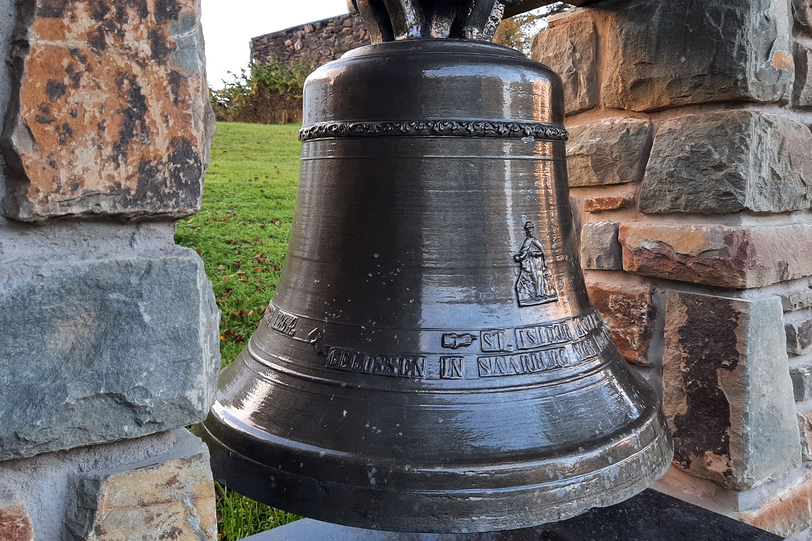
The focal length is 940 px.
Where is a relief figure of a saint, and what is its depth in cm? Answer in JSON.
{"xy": [533, 271], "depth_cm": 148.4}
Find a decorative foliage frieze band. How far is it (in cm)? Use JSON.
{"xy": [437, 130], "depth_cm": 143.0}
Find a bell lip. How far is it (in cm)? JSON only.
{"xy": [449, 502], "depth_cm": 129.1}
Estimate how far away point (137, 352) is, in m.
1.14
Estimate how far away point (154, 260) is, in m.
1.15
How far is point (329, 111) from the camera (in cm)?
150.4
